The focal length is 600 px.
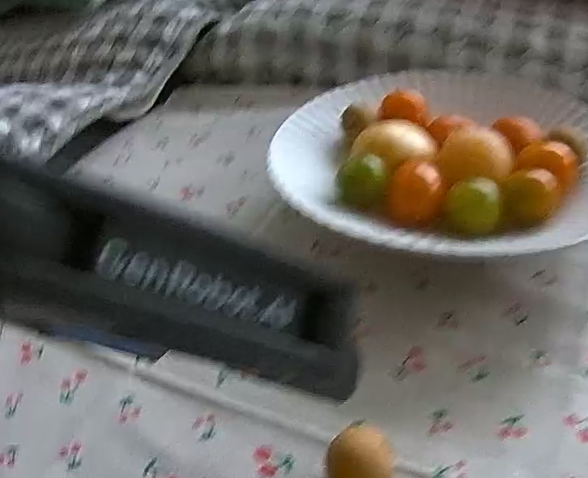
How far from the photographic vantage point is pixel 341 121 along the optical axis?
1.207 feet

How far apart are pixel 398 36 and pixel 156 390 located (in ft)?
1.11

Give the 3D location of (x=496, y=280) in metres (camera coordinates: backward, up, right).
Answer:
(-0.295, -0.018, 0.103)

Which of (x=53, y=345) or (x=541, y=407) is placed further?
(x=53, y=345)

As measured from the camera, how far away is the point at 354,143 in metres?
0.35

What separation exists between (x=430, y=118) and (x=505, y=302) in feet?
0.53

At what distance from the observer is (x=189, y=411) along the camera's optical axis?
0.25 metres

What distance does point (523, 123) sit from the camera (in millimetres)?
333

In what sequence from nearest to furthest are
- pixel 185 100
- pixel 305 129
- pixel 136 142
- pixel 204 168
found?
pixel 305 129
pixel 204 168
pixel 136 142
pixel 185 100

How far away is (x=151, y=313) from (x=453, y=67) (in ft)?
1.35

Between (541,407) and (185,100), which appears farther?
(185,100)

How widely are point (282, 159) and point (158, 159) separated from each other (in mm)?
142

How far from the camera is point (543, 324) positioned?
0.874ft

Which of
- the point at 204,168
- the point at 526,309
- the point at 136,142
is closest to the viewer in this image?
the point at 526,309

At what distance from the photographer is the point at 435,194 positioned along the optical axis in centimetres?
29.4

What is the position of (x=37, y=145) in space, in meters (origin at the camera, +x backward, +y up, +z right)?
(-0.425, 0.078, -0.191)

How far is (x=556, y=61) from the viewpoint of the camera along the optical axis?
1.352ft

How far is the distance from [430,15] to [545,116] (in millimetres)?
150

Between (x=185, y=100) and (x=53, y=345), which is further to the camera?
(x=185, y=100)

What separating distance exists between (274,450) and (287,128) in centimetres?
20.3

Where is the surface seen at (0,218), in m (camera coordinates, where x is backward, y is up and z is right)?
(-0.073, 0.004, -0.038)

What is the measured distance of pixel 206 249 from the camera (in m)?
0.09

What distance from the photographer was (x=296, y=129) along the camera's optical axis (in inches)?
14.41
